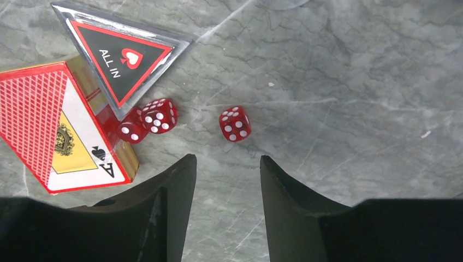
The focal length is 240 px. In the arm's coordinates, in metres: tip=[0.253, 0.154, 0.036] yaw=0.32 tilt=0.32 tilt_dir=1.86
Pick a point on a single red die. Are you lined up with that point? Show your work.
Single red die: pixel (235, 123)
Going straight down, the gripper lands at: (227, 133)
Offset right in the picture ~ 0.005 m
Offset up in the picture ~ 0.018 m
Picture right, in the arm's axes = (cos(yaw), sin(yaw)) = (cos(0.32), sin(0.32)) = (0.949, 0.315)
Picture up, in the arm's axes = (-sin(yaw), cos(yaw)) = (-0.315, 0.949)
Move = offset right * picture right + offset up * picture up = 0.005 * (0.949, 0.315) + 0.018 * (-0.315, 0.949) = (-0.001, 0.019) m
Goal = tip + move = (0.253, 0.154) + (-0.001, 0.019) = (0.252, 0.173) m
Length of the move = sqrt((-0.001)**2 + 0.019**2) = 0.019 m
Lined up (within 0.02 m)? 0.019 < 0.02, so yes
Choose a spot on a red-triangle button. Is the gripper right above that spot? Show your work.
Red-triangle button: pixel (124, 60)
Going straight down, the gripper lands at: (227, 133)
Offset right in the picture ~ -0.059 m
Offset up in the picture ~ 0.057 m
Picture right, in the arm's axes = (cos(yaw), sin(yaw)) = (cos(0.32), sin(0.32)) = (0.949, 0.315)
Picture up, in the arm's axes = (-sin(yaw), cos(yaw)) = (-0.315, 0.949)
Move = offset right * picture right + offset up * picture up = -0.059 * (0.949, 0.315) + 0.057 * (-0.315, 0.949) = (-0.074, 0.036) m
Goal = tip + move = (0.253, 0.154) + (-0.074, 0.036) = (0.179, 0.190) m
Length of the move = sqrt((-0.074)**2 + 0.036**2) = 0.082 m
Lined up (within 0.02 m)? 0.082 >= 0.02, so no
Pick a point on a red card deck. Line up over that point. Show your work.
Red card deck: pixel (54, 131)
Going straight down, the gripper lands at: (227, 133)
Offset right in the picture ~ -0.108 m
Offset up in the picture ~ 0.017 m
Picture right, in the arm's axes = (cos(yaw), sin(yaw)) = (cos(0.32), sin(0.32)) = (0.949, 0.315)
Picture up, in the arm's axes = (-sin(yaw), cos(yaw)) = (-0.315, 0.949)
Move = offset right * picture right + offset up * picture up = -0.108 * (0.949, 0.315) + 0.017 * (-0.315, 0.949) = (-0.108, -0.018) m
Goal = tip + move = (0.253, 0.154) + (-0.108, -0.018) = (0.145, 0.136) m
Length of the move = sqrt((-0.108)**2 + (-0.018)**2) = 0.109 m
Lined up before the move (within 0.02 m)? 0.109 >= 0.02, so no
